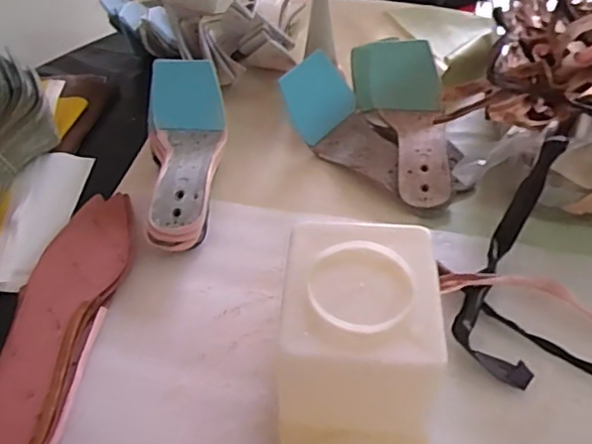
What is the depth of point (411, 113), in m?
0.582
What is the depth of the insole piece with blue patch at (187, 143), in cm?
59.3
